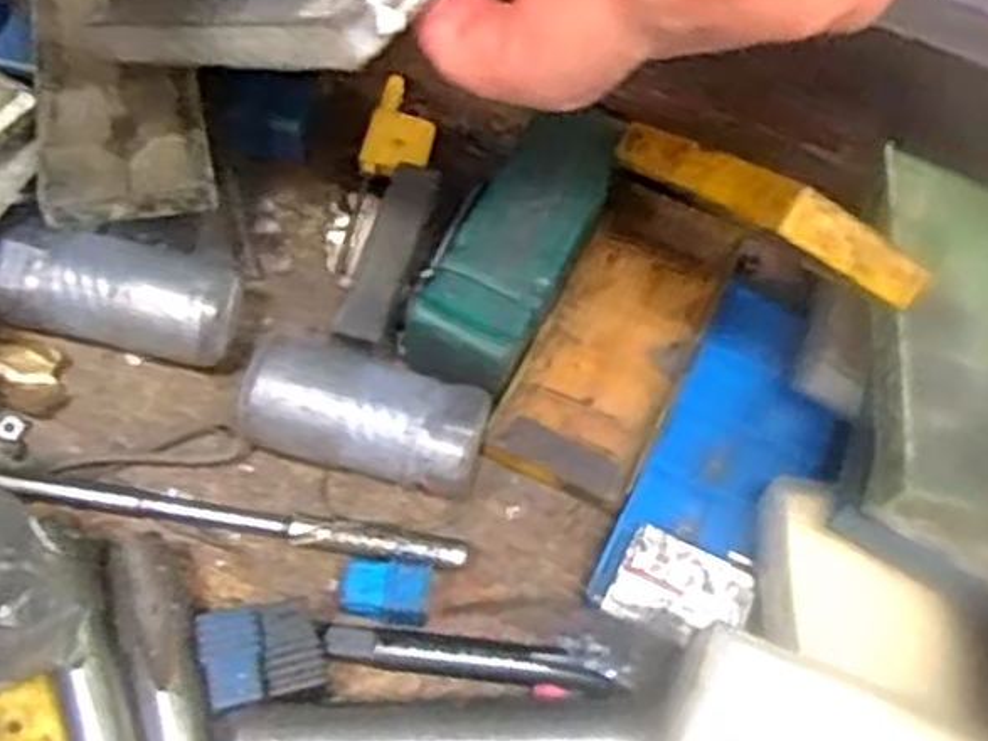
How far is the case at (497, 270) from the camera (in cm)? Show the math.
Opposite edges: (591, 109), (438, 378)
Actual size: about 7.8 cm
Size in pixels = sqrt((591 - 438)^2 + (378 - 109)^2) = 309 px
Focal length: about 1180 px
Distance = focal length * actual size / size in pixels = 1180 * 7.8 / 309 = 29.8 cm
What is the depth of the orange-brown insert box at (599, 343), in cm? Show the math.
Opposite edges: (684, 201), (544, 483)
Actual size: about 8.2 cm
Size in pixels = sqrt((684 - 544)^2 + (483 - 201)^2) = 315 px
Distance = focal length * actual size / size in pixels = 1180 * 8.2 / 315 = 30.7 cm
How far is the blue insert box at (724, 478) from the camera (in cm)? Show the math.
Opposite edges: (801, 311), (652, 627)
Actual size: about 8.5 cm
Size in pixels = sqrt((801 - 652)^2 + (627 - 311)^2) = 349 px
Distance = focal length * actual size / size in pixels = 1180 * 8.5 / 349 = 28.7 cm
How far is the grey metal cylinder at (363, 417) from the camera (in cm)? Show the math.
Opposite edges: (241, 380), (481, 444)
Actual size: about 5.8 cm
Size in pixels = sqrt((481 - 241)^2 + (444 - 380)^2) = 248 px
Distance = focal length * actual size / size in pixels = 1180 * 5.8 / 248 = 27.6 cm
